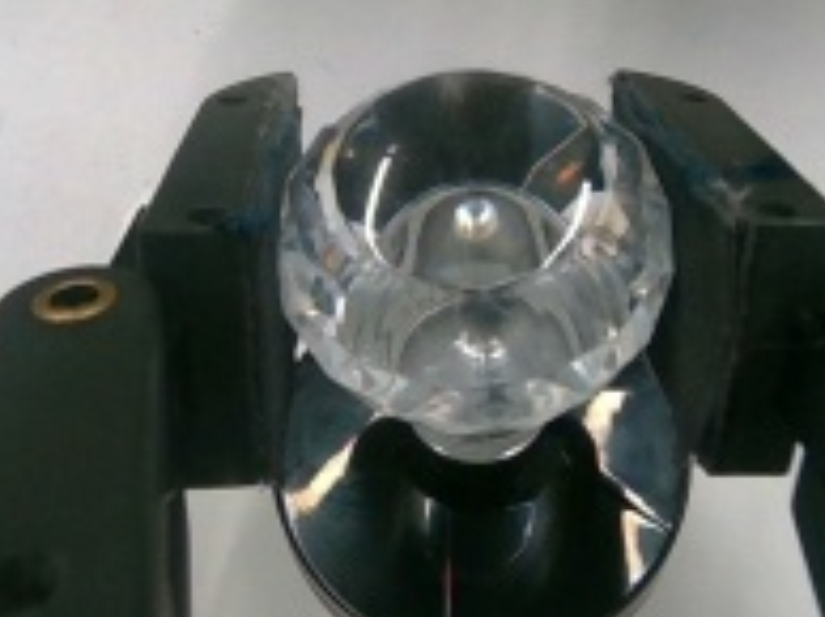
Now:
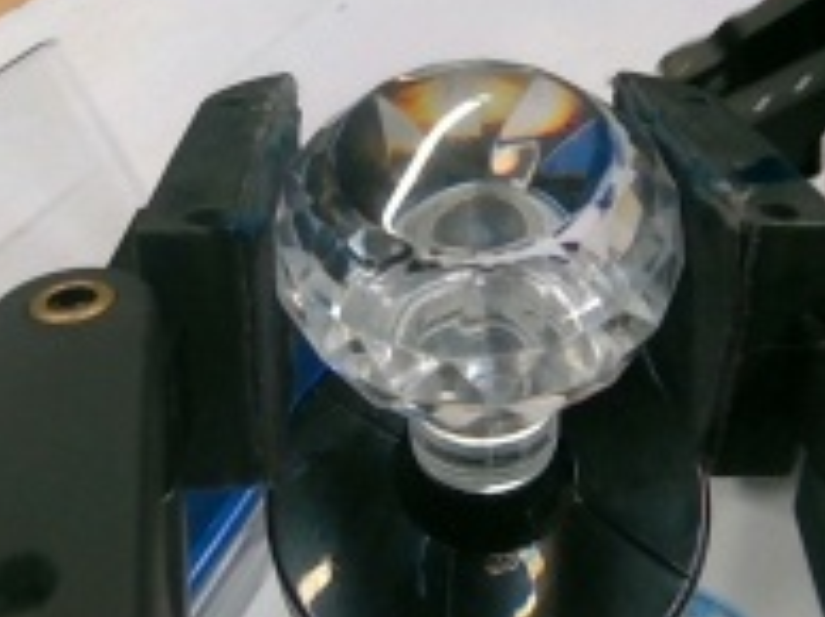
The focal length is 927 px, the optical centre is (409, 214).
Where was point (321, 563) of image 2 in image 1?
moved
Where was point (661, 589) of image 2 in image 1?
moved
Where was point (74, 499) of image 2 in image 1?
on the gripper
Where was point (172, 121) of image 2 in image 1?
out of view
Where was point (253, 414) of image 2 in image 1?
on the gripper
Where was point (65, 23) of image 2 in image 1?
out of view
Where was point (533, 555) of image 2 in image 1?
moved
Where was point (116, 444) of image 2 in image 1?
on the gripper
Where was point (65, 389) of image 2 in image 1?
on the gripper
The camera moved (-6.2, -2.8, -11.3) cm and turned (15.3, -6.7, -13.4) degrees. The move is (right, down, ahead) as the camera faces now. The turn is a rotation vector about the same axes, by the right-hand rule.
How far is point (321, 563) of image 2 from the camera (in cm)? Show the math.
Match in image 1: it moved, so can't triangulate
Depth by eye ~ 10.2 cm
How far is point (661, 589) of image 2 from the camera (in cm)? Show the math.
Match in image 1: it moved, so can't triangulate
Depth by eye ~ 9.8 cm
